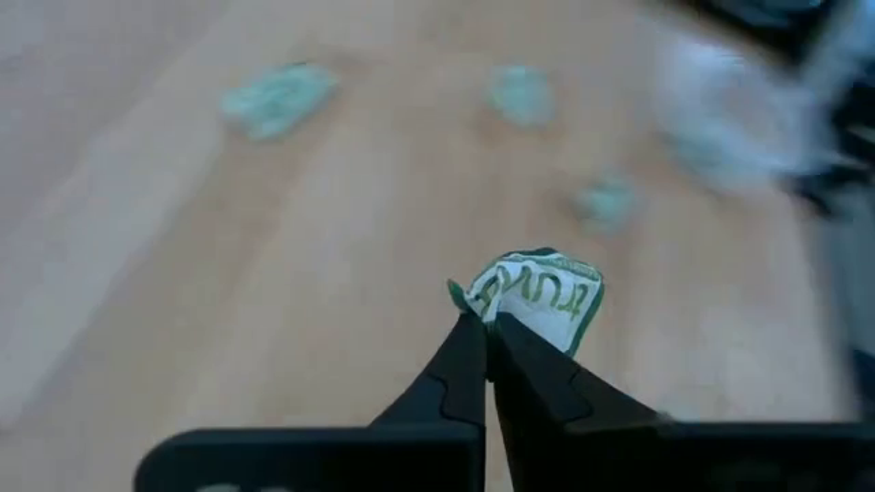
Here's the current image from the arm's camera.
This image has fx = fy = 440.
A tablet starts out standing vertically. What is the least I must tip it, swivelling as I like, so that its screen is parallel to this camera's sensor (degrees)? 59
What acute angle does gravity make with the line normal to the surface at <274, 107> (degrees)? 7
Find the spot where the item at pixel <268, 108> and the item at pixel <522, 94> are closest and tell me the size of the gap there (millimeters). 105
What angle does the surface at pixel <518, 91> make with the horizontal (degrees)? 2
